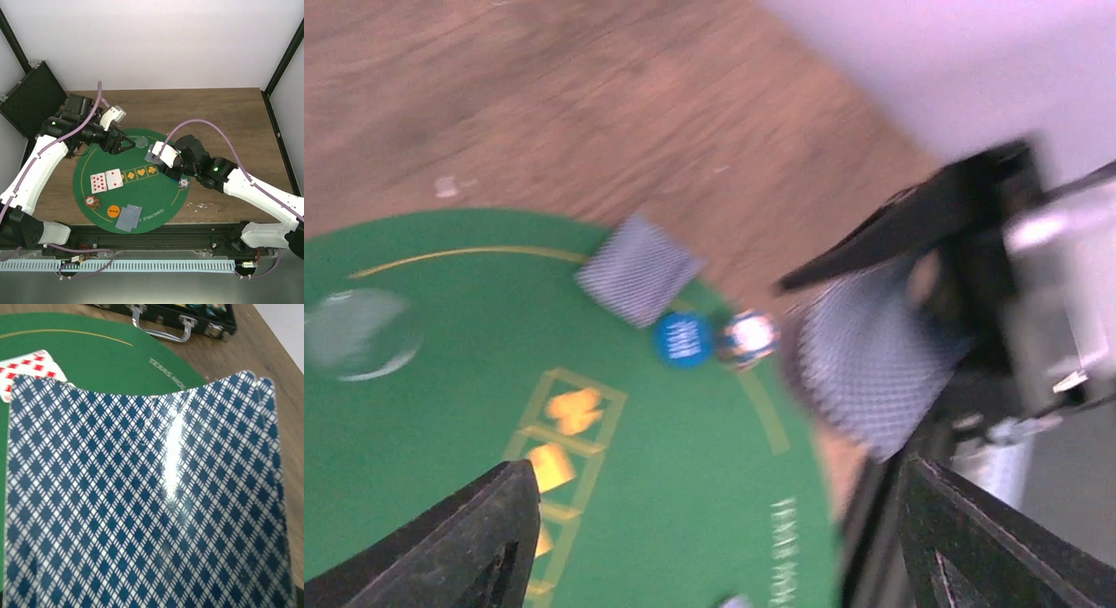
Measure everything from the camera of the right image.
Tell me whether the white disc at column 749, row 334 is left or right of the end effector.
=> right
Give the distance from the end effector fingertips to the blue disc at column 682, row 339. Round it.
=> 0.32 m
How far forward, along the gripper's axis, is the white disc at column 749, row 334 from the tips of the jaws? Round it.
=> 0.29 m
